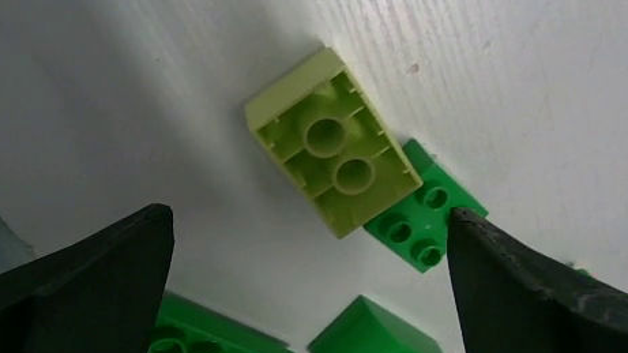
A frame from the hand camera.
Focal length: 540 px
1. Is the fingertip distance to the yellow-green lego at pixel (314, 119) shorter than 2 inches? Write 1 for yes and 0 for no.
1
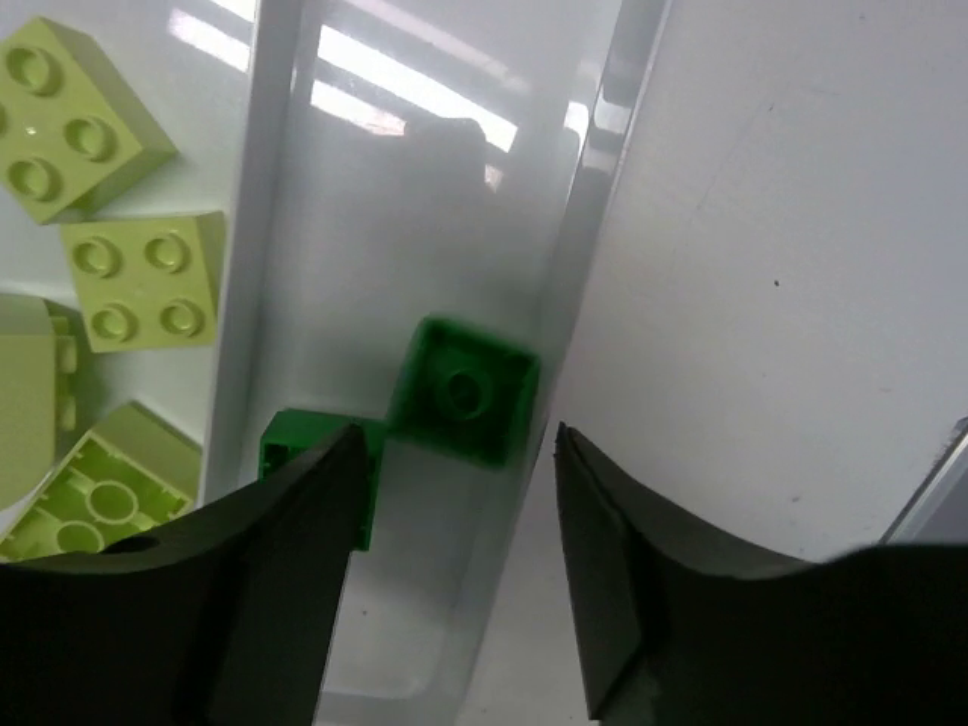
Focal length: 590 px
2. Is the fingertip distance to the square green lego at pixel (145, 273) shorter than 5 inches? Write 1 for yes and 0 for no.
1
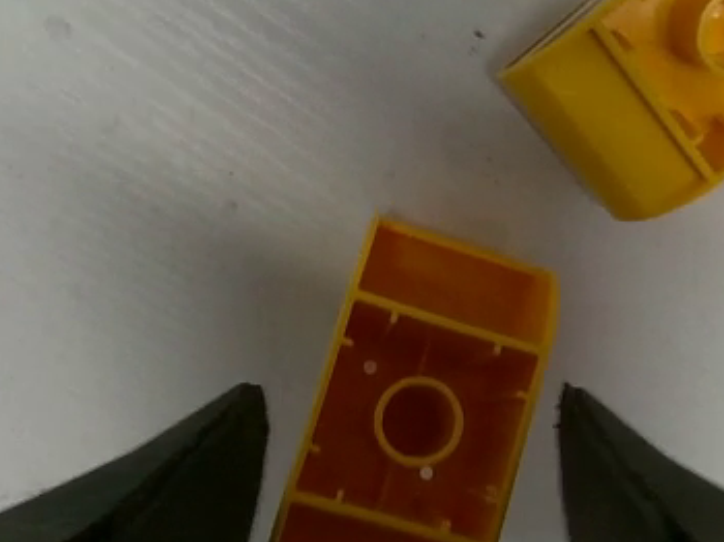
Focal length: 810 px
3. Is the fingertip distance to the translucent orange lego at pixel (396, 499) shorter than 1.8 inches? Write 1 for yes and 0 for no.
1
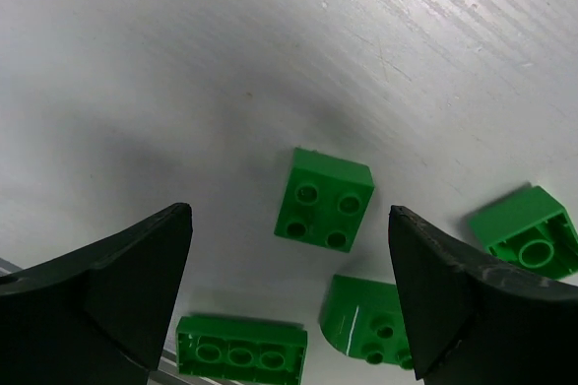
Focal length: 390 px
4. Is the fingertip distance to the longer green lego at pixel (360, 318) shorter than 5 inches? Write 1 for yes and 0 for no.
1
